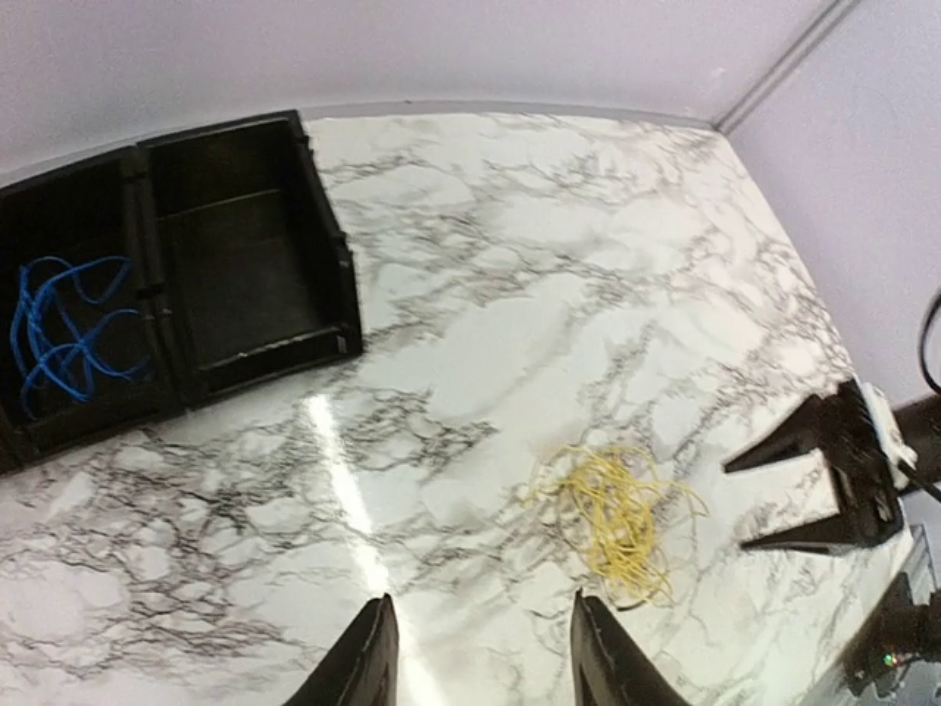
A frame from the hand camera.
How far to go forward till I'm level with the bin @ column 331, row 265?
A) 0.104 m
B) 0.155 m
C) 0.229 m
C
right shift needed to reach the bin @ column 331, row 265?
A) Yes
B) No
B
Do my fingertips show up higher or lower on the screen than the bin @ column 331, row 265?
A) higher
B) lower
B
